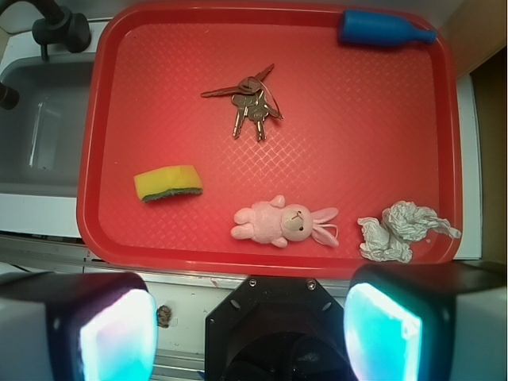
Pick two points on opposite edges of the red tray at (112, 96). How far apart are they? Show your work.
True size ≈ 41.3 cm
Edge pixels: (86, 131), (458, 147)
Apparent size = sqrt((458 - 86)^2 + (147 - 131)^2) = 372 px
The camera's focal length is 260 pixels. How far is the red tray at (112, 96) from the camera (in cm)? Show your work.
Distance from the camera = focal length * true size / apparent size = 260 * 41.3 / 372 = 28.9 cm
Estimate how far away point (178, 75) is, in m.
0.303
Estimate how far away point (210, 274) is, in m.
0.280
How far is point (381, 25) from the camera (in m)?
0.270
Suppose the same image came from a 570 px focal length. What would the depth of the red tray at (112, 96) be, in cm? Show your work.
Distance from the camera = focal length * true size / apparent size = 570 * 41.3 / 372 = 63.3 cm
